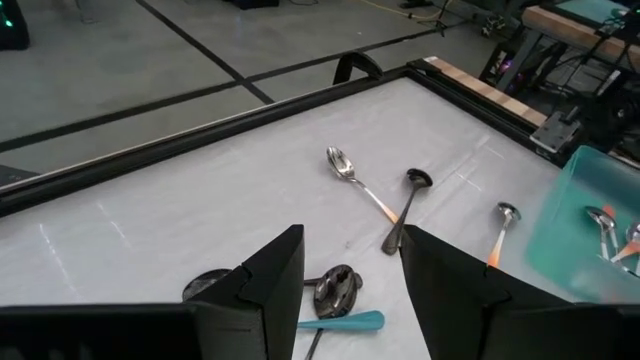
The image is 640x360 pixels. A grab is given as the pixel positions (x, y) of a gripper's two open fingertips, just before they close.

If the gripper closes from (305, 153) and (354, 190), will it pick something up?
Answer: No

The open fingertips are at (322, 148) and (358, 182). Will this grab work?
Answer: Yes

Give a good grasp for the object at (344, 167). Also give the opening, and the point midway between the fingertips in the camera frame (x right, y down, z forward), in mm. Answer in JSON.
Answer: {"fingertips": [[315, 148], [362, 184]], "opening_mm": 88, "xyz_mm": [20, -24, 448]}

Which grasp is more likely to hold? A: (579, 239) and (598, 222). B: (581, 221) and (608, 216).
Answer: B

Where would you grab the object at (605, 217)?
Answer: [[572, 214], [624, 229]]

